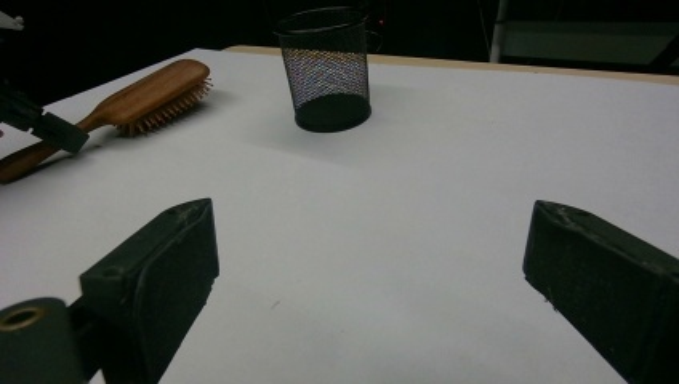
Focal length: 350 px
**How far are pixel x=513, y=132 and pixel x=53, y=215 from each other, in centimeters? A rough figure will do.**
roughly 40 cm

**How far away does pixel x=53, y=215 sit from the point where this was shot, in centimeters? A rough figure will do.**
roughly 29 cm

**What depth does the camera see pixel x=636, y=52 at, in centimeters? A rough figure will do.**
roughly 128 cm

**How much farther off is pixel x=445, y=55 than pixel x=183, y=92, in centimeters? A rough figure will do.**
roughly 144 cm

